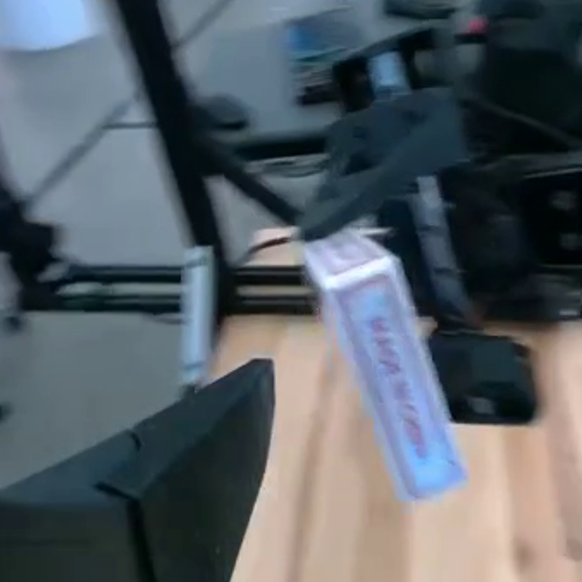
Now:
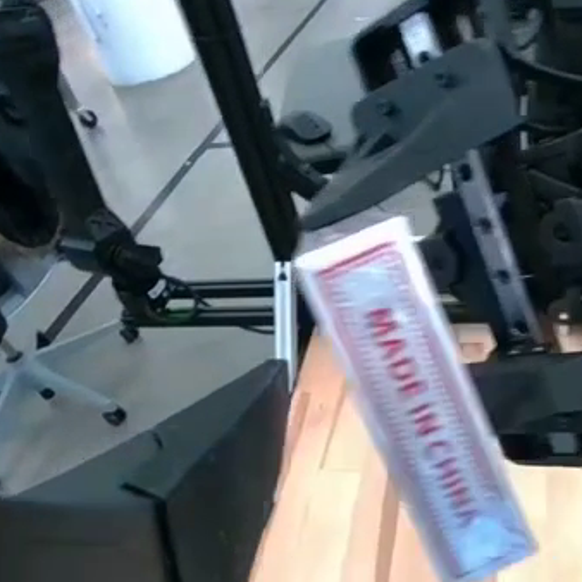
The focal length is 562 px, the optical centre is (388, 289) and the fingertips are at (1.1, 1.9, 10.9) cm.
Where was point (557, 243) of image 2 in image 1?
[486, 249]
